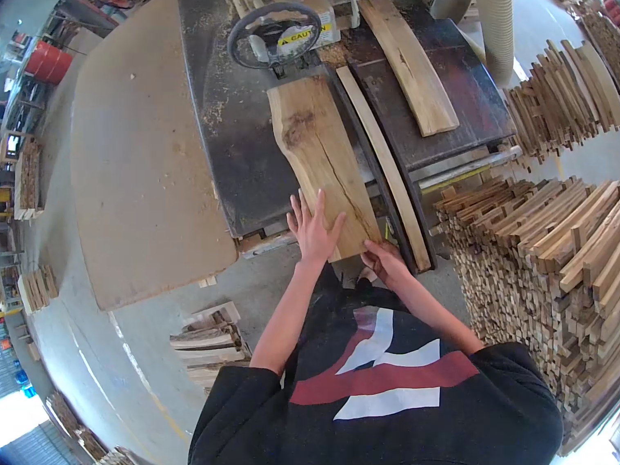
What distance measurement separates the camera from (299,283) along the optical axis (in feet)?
1.762

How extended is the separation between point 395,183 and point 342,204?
131 mm

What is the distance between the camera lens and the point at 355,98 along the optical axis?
1.729ft

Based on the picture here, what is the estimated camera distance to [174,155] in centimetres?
66.8

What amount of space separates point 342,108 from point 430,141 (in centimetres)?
24.5

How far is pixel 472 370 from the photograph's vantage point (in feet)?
0.746

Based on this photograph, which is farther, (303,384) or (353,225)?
(353,225)

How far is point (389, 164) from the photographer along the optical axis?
525 millimetres

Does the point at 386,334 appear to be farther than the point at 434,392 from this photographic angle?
Yes

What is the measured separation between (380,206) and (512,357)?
452 millimetres

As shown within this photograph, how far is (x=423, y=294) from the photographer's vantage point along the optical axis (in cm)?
47.8

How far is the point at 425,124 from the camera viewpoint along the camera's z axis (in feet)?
1.745

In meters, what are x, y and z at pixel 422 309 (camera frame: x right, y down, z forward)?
(0.229, 0.158, 0.462)

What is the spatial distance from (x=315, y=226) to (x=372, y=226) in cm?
13.5

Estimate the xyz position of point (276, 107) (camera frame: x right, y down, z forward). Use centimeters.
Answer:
(-8.7, -31.7, 57.7)

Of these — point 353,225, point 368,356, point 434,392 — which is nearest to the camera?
point 434,392

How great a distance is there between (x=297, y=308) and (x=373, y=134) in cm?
41.7

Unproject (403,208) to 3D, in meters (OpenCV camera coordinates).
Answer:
(0.207, -0.052, 0.526)

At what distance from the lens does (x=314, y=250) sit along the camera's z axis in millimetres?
563

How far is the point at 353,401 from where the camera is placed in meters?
0.229

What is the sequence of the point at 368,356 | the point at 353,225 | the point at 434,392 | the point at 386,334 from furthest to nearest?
the point at 353,225 > the point at 386,334 > the point at 368,356 > the point at 434,392

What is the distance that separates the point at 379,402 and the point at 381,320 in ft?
0.674
